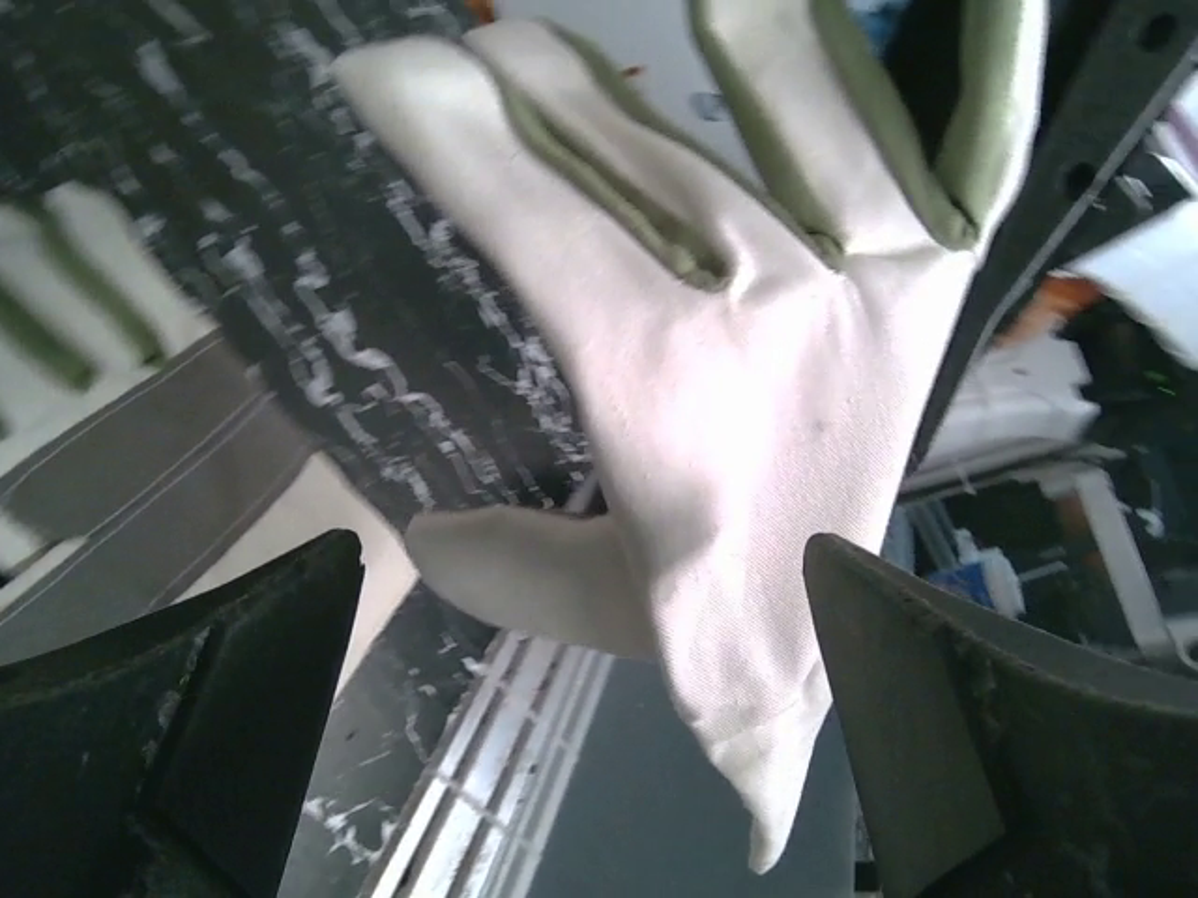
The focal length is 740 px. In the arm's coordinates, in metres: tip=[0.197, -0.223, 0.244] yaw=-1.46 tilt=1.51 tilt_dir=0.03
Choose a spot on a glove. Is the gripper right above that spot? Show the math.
Glove: at (745, 337)
Going straight down, the gripper lands at: (98, 721)
Offset right in the image ≈ 0.005 m
Offset up in the image ≈ 0.038 m
Image right, in the arm's axes = (cos(yaw), sin(yaw)) = (cos(-1.46), sin(-1.46)) = (0.111, -0.994)
Image up, in the arm's axes = (-sin(yaw), cos(yaw)) = (0.994, 0.111)
Move = offset right * image right + offset up * image up = 0.005 * (0.111, -0.994) + 0.038 * (0.994, 0.111) = (0.038, -0.001) m
Target = tip + move = (0.197, -0.223) + (0.038, -0.001) = (0.235, -0.224) m
Distance to move = sqrt(0.038^2 + (-0.001)^2) = 0.038 m
Lined up (within 0.02 m)? 0.038 >= 0.02, so no
